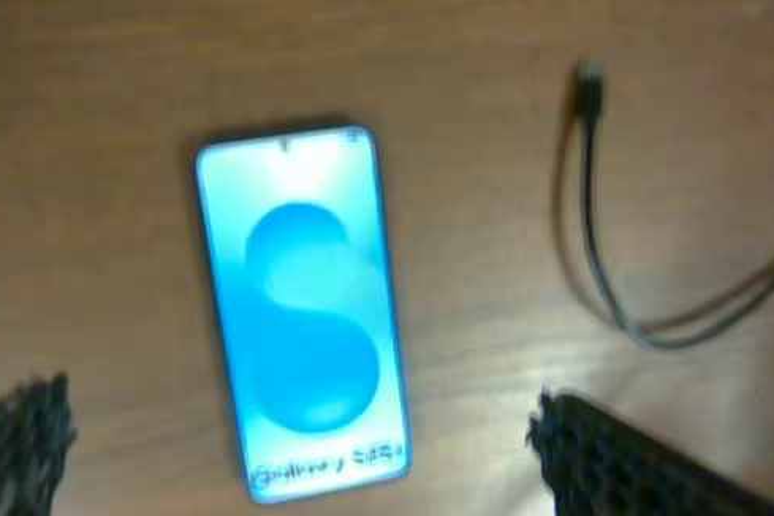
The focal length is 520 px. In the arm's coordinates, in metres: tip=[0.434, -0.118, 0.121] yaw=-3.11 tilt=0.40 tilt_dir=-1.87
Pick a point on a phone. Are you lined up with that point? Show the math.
Phone: at (288, 184)
Going straight down, the gripper lands at: (269, 290)
Offset right in the image ~ 0.007 m
Offset up in the image ~ 0.045 m
Image right, in the arm's axes = (cos(yaw), sin(yaw)) = (cos(-3.11), sin(-3.11)) = (-1.000, -0.032)
Image up, in the arm's axes = (-sin(yaw), cos(yaw)) = (0.032, -1.000)
Move = offset right * image right + offset up * image up = 0.007 * (-1.000, -0.032) + 0.045 * (0.032, -1.000) = (-0.006, -0.045) m
Target = tip + move = (0.434, -0.118) + (-0.006, -0.045) = (0.428, -0.163) m
Length of the move = sqrt((-0.006)**2 + (-0.045)**2) = 0.045 m
Lined up (within 0.02 m)? 0.045 >= 0.02, so no
